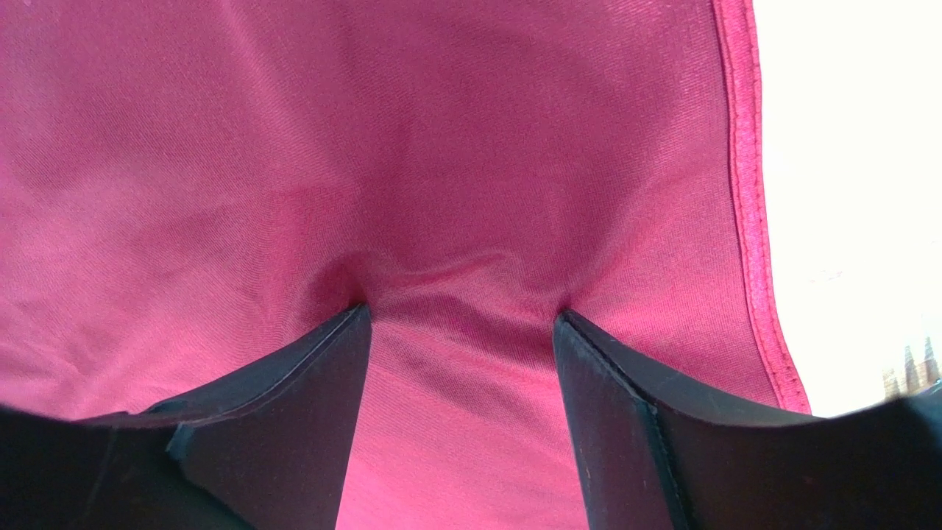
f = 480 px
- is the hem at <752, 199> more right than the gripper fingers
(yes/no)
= yes
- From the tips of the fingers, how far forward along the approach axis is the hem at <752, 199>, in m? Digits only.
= 0.01
